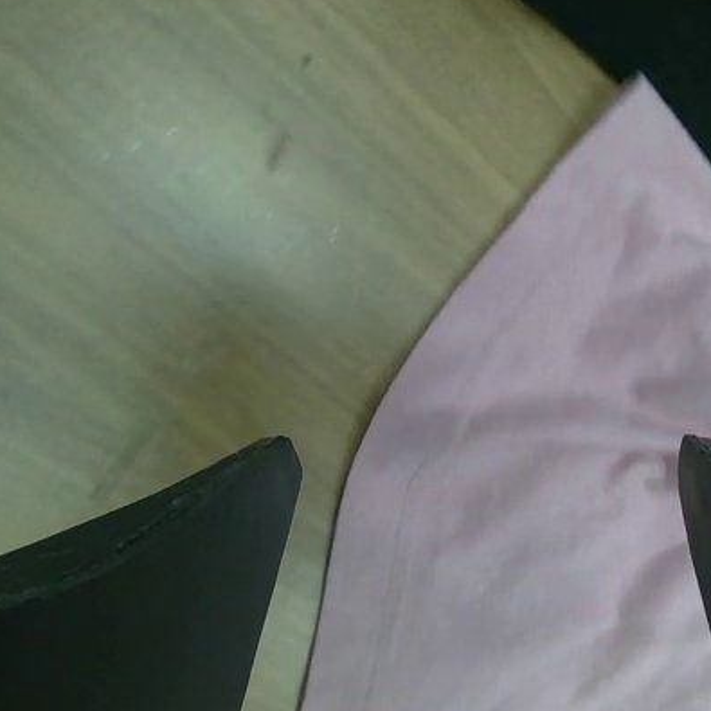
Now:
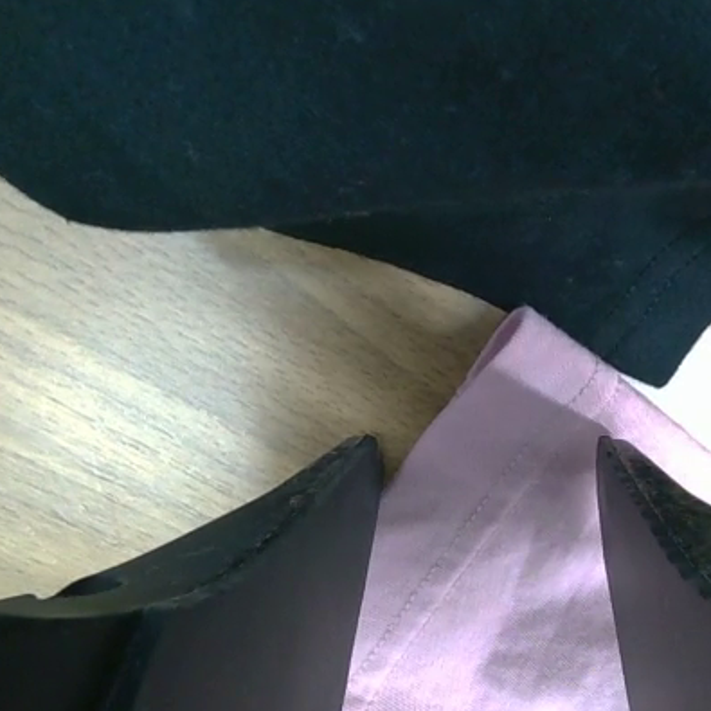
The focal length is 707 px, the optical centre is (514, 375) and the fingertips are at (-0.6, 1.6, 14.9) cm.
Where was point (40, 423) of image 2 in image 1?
[341, 100]
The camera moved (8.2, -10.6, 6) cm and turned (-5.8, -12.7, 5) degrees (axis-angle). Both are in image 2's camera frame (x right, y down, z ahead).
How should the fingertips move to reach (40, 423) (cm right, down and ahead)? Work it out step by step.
Same point in image 1: (341, 100)
Lens distortion: small
With the camera's turn undone = (341, 100) rotated by (5.8, 12.7, -5) degrees = (471, 34)
Shift in x = 471 - 40 = 431 px
Pixels from centre = 471 - 514 = -43 px
Depth = (focal length * move right - pixels from centre * move ahead) / shift = (707 * 8.2 - (-43) * 6) / 431 = (5797.4 - (-258)) / 431 = 6055.4 / 431 = 14.0 cm
Right of the camera ~ -9.5 cm
Down from the camera ~ 1.0 cm
Offset = (right, down, depth) - fingertips = (-9.5, 1.0, 14.0) - (-0.6, 1.6, 14.9) = (-8.9, -0.6, -0.9) cm
Would closing now pinch that exact spot? no
